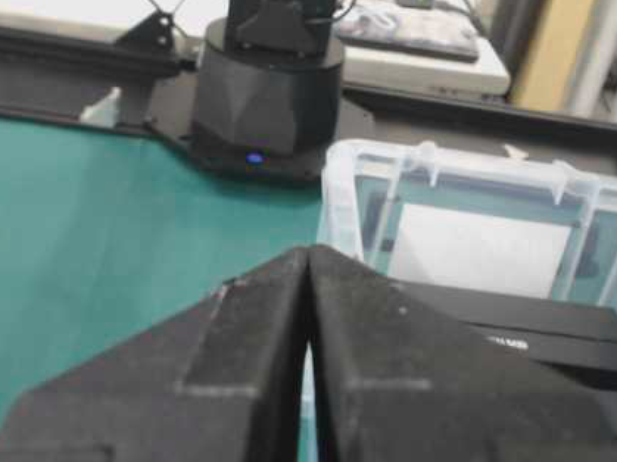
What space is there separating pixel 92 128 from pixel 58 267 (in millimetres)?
203

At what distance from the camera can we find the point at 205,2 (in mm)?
1174

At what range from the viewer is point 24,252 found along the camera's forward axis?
650 millimetres

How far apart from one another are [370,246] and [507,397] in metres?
0.436

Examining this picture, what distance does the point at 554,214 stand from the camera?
1.658 ft

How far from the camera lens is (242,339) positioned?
10.6cm

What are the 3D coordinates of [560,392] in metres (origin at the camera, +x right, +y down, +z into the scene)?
(0.023, 0.015, 0.088)

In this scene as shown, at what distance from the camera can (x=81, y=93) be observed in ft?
2.866

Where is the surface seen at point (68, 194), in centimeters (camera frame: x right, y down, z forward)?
(-18.1, -2.7, 72.2)

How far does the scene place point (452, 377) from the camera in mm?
93

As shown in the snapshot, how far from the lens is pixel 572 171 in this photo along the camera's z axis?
1.631ft

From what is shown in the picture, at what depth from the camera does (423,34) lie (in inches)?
46.70

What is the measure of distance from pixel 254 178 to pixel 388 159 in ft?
0.954

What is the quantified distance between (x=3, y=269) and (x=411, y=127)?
0.436 m

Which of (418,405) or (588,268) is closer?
(418,405)

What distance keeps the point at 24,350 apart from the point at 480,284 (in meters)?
0.270

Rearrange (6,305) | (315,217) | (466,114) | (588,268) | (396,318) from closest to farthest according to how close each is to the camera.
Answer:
1. (396,318)
2. (588,268)
3. (6,305)
4. (315,217)
5. (466,114)

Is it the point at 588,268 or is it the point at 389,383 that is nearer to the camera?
the point at 389,383

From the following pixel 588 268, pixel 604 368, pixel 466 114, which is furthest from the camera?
pixel 466 114

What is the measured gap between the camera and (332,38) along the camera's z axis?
32.44 inches

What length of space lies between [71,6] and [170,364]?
3.515 feet

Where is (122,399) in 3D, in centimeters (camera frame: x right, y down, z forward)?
(-1.7, 1.6, 8.9)

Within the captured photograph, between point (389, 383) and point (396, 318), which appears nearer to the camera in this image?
point (389, 383)
